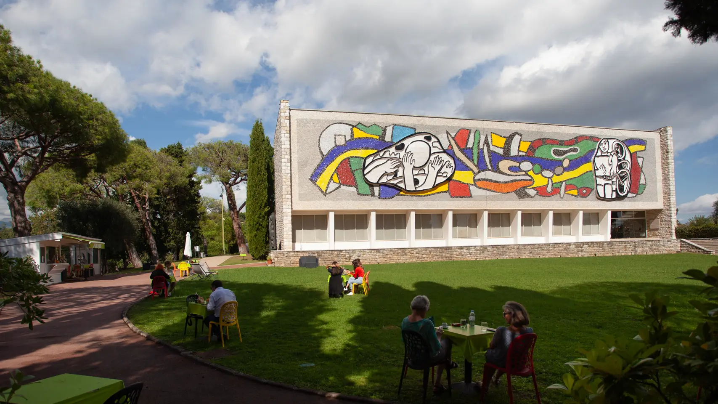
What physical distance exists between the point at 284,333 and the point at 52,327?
5.85 metres

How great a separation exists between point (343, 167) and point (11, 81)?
1676cm

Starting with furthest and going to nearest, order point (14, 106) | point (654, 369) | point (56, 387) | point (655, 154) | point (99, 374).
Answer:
point (655, 154), point (14, 106), point (99, 374), point (56, 387), point (654, 369)

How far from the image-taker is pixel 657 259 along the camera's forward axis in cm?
2577

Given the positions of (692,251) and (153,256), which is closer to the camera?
(692,251)

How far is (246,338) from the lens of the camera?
8.38 m

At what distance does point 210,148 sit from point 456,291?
36910 mm

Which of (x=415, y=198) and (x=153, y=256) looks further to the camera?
(x=153, y=256)

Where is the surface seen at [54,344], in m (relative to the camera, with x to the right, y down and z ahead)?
(-5.96, 2.77, 8.55)

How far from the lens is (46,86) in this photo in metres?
20.2

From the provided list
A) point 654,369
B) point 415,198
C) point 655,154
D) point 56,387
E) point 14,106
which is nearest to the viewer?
point 654,369

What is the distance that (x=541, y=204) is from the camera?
32.1 m

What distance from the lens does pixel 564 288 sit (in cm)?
1361

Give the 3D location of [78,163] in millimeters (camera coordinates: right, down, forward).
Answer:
(-15704, -2131, 24484)

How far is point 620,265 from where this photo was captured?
2161 centimetres

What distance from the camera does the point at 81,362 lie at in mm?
7160

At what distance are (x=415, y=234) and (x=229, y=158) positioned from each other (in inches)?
898

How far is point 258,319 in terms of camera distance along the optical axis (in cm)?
1015

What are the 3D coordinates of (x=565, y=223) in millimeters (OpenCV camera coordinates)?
(16271, 1677, 34531)

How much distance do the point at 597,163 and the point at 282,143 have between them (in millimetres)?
23876

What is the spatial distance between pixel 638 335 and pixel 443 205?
28.1 meters

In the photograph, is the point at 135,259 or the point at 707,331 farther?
the point at 135,259

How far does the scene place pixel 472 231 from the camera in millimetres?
32000
